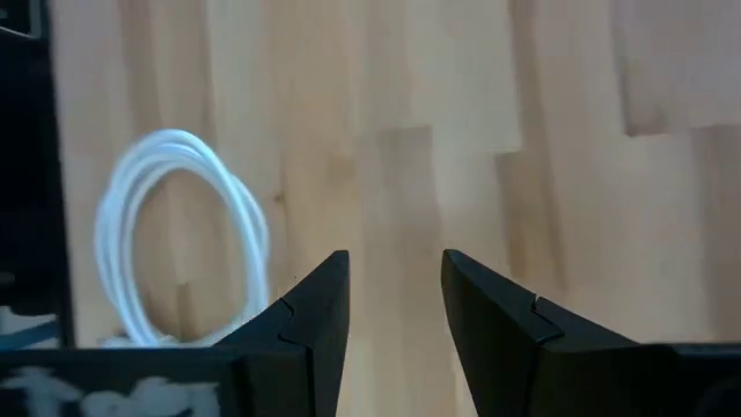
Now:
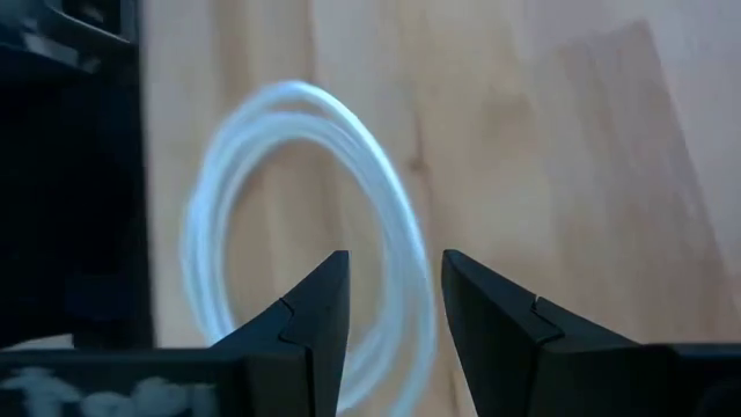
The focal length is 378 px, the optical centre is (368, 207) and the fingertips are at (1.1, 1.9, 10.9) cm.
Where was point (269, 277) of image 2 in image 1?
[170, 268]
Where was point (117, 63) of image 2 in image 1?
[26, 59]
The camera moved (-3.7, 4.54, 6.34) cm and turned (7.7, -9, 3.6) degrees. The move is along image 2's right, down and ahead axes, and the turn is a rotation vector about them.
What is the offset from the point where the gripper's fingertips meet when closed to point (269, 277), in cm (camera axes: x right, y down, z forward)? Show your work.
Same point in image 1: (170, 268)
Lens distortion: small
Without the rotation = (170, 268) rotated by (-7.7, 9, -3.6) degrees = (241, 326)
Parallax in y = 326 − 277 = 49 px
Pixels from centre = 326 − 207 = 119 px
Depth = (focal length × move down − pixels from centre × move ahead) / parallax = (378 × 4.54 − 119 × 6.34) / 49 = (1716.12 − 754.46) / 49 = 961.66 / 49 = 19.6 cm
Right of the camera = (x − centre x) × depth / focal length = (269 − 368) × 19.6 / 378 = -5.1 cm
Down from the camera = (y − centre y) × depth / focal length = (277 − 207) × 19.6 / 378 = 3.6 cm
Offset = (right, down, depth) − fingertips = (-5.1, 3.6, 19.6) − (1.1, 1.9, 10.9) = (-6.2, 1.7, 8.7) cm
Is that point where the fingertips would close? no
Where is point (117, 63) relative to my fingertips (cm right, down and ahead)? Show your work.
Same point in image 1: (26, 59)
Lens distortion: small
Without the rotation = (26, 59) rotated by (-7.7, 9, -3.6) degrees = (125, 145)
Parallax in y = 145 − 63 = 82 px
Pixels from centre = 145 − 207 = -62 px
Depth = (focal length × move down − pixels from centre × move ahead) / parallax = (378 × 4.54 − (-62) × 6.34) / 82 = (1716.12 − (-393.08)) / 82 = 2109.2 / 82 = 25.7 cm
Right of the camera ≈ -17.3 cm
Down from the camera ≈ -10.0 cm
Offset = (right, down, depth) − fingertips = (-17.3, -10.0, 25.7) − (1.1, 1.9, 10.9) = (-18.4, -11.9, 14.8) cm
Is that point where the fingertips would close? no
